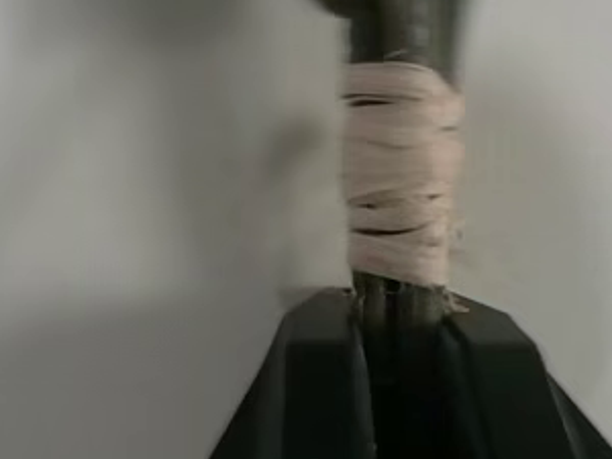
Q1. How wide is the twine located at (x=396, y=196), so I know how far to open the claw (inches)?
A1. 0.5 inches

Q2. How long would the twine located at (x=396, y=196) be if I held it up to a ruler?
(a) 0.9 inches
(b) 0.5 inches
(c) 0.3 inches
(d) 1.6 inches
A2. (a)

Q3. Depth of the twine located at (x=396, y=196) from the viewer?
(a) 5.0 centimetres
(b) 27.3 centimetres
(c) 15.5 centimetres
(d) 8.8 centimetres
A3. (d)

